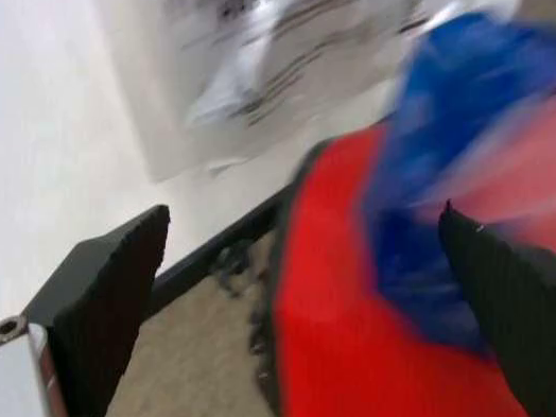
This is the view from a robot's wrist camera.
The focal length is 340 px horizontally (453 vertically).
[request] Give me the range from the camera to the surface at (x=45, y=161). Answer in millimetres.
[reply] It's about 303 mm away.
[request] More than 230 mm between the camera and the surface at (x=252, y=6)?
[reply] yes
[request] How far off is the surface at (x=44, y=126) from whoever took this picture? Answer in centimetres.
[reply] It's 28.9 cm away.
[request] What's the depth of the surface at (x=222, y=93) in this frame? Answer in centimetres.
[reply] Maybe 31.1 cm.
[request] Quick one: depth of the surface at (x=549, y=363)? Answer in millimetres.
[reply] Around 79 mm.
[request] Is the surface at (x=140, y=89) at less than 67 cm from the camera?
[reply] yes
